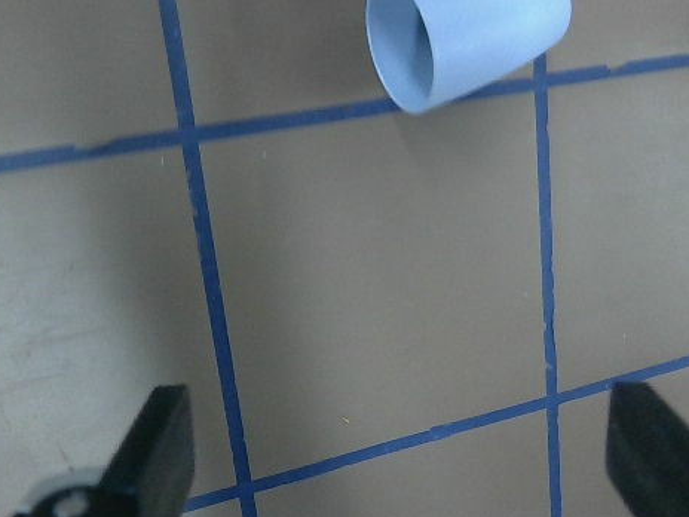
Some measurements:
> How far does the cup sit from the gripper fingertips? Give it in m.
0.265
